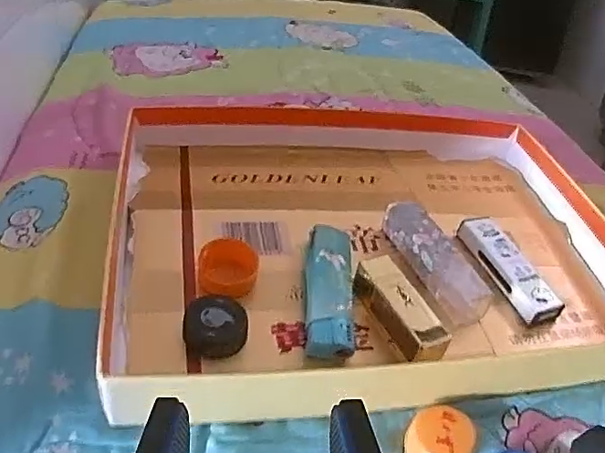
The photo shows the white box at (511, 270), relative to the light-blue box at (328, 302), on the right.
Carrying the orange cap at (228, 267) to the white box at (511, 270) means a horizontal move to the right in the frame.
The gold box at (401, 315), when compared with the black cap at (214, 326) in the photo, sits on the right.
